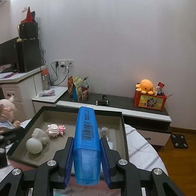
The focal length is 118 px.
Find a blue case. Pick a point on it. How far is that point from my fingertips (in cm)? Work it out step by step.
Where the fingertips would meet: at (87, 144), depth ≈ 12.9 cm
Blue case: at (87, 139), depth ≈ 10.9 cm
Forward = object depth - fingertip depth = 10.9 - 12.9 = -2.0 cm
Right of the fingertips ≈ 0.0 cm
Down from the fingertips ≈ -1.0 cm
Distance = √(forward² + right² + down²) = √((-2.0)² + 0.0² + (-1.0)²) = 2.2 cm
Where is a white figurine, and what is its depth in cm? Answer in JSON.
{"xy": [37, 141], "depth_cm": 28.1}
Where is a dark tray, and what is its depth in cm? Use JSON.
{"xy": [124, 133], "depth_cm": 29.4}
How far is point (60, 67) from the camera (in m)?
1.32
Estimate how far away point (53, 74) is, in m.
1.39
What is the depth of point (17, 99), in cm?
106.0
